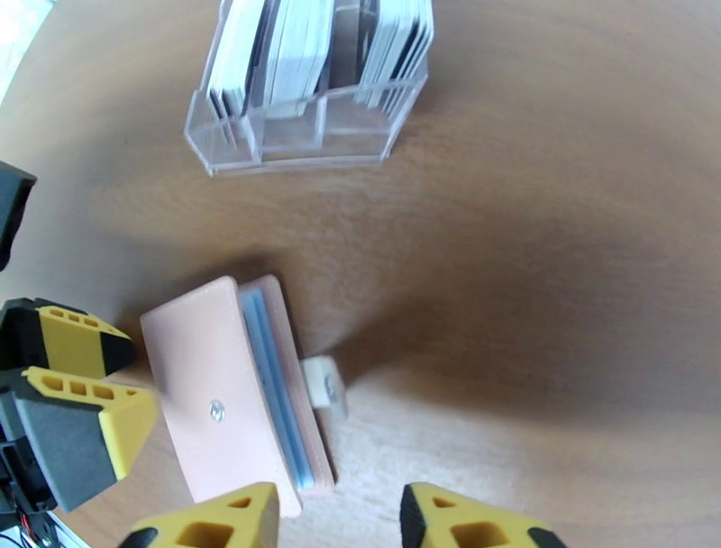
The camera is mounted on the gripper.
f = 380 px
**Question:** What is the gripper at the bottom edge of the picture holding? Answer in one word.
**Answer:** Nothing

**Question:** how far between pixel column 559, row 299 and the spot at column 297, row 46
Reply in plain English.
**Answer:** The Euclidean distance from pixel column 559, row 299 to the spot at column 297, row 46 measures 0.14 meters.

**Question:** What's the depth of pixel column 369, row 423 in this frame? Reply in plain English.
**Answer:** As far as I can tell, pixel column 369, row 423 is 0.16 meters from the camera.

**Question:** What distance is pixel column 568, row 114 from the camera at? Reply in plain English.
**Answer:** Measured from the camera, pixel column 568, row 114 is 0.14 meters away.

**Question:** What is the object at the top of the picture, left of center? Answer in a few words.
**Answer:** A clear plastic card organizer

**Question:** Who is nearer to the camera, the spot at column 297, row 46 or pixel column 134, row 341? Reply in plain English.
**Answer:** The nearer to the camera, of the spot at column 297, row 46 and pixel column 134, row 341, is the spot at column 297, row 46.

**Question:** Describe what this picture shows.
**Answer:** A pink card holder with a snap fastener and a clear plastic organizer full of cards sit on a wooden table, with black and yellow gripper parts at the left and bottom edges.

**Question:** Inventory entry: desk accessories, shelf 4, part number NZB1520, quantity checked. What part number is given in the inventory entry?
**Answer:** NZB1520

